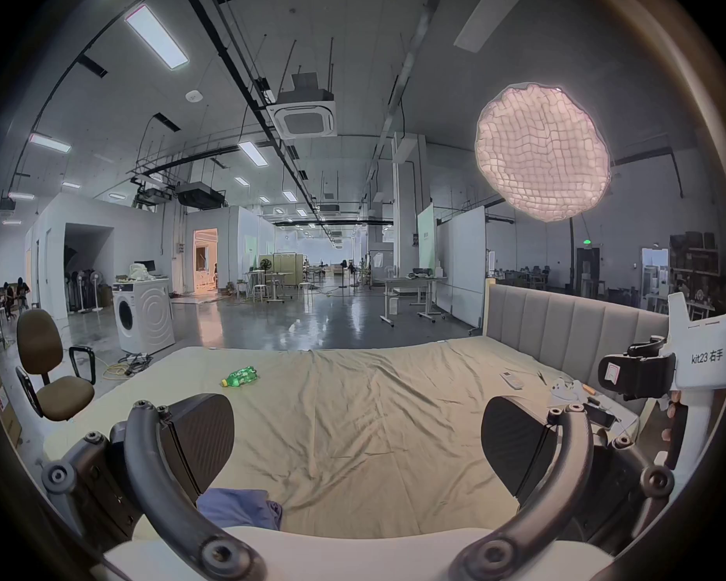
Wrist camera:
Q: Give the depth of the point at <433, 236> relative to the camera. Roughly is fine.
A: I'd say 4.10 m.
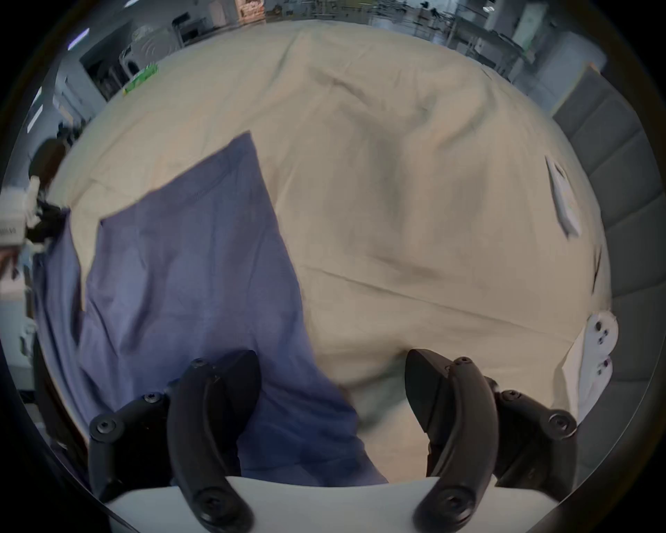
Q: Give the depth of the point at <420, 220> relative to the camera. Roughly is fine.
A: I'd say 0.11 m.
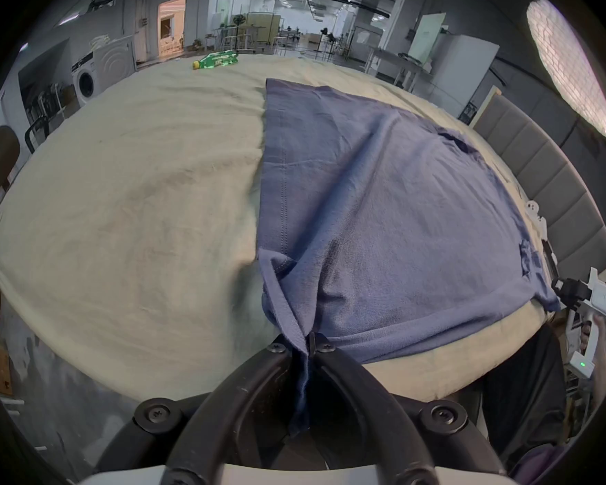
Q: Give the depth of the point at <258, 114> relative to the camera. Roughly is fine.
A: I'd say 0.23 m.
